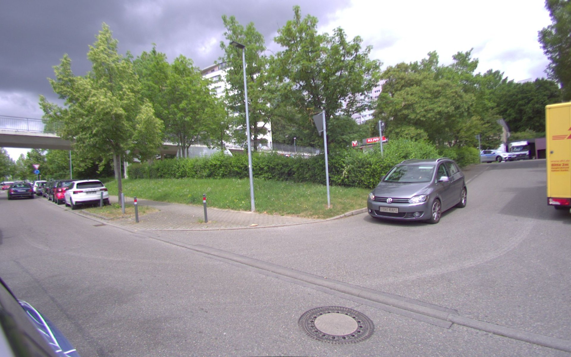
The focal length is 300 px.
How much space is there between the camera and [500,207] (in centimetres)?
888

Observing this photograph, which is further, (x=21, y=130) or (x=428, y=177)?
(x=21, y=130)

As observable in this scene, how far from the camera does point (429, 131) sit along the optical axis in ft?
53.1

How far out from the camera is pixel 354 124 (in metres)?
13.7

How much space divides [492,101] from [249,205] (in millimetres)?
18249

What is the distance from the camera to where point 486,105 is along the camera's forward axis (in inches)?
769

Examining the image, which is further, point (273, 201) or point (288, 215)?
point (273, 201)

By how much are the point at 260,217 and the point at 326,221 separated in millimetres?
2365

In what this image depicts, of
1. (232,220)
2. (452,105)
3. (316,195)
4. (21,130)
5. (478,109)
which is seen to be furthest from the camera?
(21,130)

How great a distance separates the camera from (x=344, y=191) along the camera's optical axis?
38.1 ft

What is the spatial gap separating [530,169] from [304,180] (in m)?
14.6

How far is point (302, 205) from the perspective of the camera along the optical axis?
10.4 m

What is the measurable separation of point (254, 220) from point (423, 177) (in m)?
5.17

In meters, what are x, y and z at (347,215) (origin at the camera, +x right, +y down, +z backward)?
(2.00, 1.11, -8.93)

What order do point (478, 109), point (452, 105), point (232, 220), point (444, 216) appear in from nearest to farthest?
point (444, 216)
point (232, 220)
point (452, 105)
point (478, 109)

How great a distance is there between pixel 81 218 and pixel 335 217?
435 inches

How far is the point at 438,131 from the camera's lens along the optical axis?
18.0 m

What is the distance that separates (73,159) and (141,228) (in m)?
42.0

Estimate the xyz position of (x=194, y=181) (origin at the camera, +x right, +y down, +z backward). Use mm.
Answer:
(-5621, 277, -19328)

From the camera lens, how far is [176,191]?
17.9 metres

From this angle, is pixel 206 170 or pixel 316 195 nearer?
pixel 316 195

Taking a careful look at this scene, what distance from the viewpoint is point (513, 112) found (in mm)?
75765

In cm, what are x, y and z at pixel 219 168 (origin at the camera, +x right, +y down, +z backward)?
(-388, -54, -1885)
